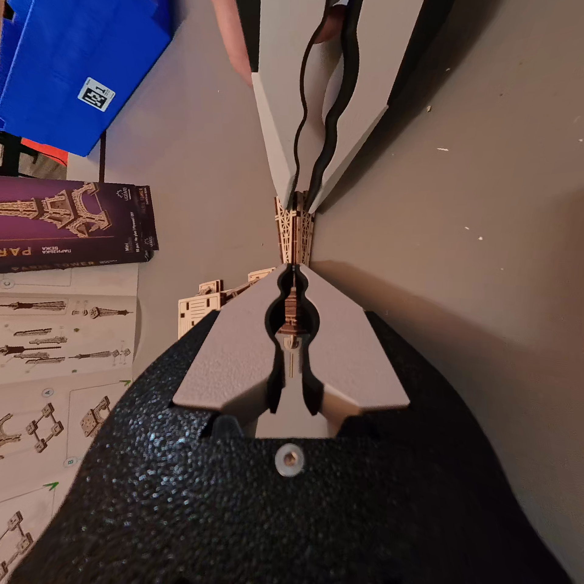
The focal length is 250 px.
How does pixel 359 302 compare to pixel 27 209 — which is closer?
pixel 359 302

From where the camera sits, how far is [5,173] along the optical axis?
1.229 metres

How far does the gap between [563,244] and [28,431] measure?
1.291ft

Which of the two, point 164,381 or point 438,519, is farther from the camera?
point 164,381

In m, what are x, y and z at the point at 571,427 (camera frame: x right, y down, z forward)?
(0.107, 0.052, 0.094)

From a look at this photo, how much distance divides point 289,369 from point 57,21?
41.8 centimetres

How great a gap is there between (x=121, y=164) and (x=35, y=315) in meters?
0.230

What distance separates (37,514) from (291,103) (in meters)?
0.359

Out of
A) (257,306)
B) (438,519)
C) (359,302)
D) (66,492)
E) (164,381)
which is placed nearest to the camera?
(438,519)

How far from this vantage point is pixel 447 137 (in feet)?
0.412

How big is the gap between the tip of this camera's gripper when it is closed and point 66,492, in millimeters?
291

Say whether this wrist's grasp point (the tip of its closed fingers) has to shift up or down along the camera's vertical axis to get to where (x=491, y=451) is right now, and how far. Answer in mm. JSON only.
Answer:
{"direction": "down", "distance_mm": 51}

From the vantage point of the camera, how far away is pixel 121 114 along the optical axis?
0.358 m

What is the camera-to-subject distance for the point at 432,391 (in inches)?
2.67

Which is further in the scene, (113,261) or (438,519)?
(113,261)

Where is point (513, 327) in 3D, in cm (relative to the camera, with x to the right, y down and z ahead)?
(9.6, 1.5, 10.6)

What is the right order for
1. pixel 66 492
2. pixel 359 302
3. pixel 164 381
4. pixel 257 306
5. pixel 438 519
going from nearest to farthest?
pixel 438 519 < pixel 164 381 < pixel 257 306 < pixel 359 302 < pixel 66 492

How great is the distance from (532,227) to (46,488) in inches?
15.49

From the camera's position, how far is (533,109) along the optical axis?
0.108 metres

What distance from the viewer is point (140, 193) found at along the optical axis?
0.939ft

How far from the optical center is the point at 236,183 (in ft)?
0.690

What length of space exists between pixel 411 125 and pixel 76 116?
463mm

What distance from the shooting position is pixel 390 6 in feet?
0.318

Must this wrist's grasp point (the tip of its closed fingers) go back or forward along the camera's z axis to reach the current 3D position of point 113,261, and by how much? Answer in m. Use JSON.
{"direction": "forward", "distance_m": 0.107}

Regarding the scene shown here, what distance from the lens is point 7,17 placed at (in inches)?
51.91

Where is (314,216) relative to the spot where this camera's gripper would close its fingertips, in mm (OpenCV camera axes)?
(15, -37, 12)

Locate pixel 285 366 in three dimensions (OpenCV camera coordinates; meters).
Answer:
(-0.004, 0.051, 0.167)
